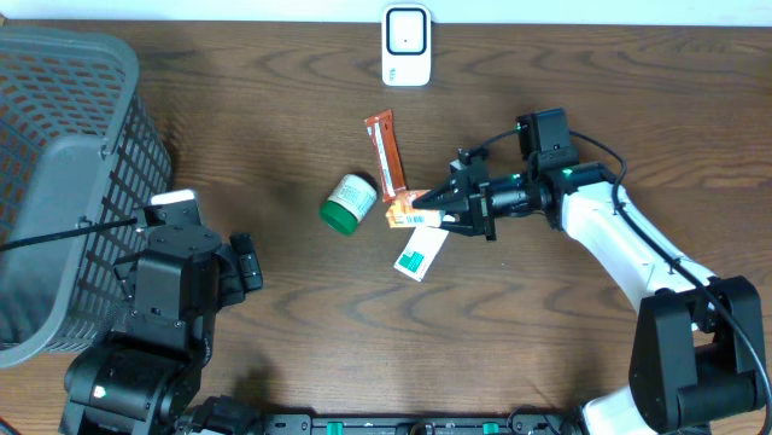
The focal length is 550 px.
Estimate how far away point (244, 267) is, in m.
0.595
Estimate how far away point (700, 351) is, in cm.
48.1
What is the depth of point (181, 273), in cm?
42.8
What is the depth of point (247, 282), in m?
0.604
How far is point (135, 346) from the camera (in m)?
0.454
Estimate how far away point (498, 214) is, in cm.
71.6
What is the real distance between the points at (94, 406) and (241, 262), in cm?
21.8
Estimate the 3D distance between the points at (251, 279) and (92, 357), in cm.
20.7
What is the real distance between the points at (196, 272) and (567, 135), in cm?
46.5
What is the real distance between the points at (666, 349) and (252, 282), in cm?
40.7
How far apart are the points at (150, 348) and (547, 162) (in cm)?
48.5
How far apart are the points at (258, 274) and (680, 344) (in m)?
0.411
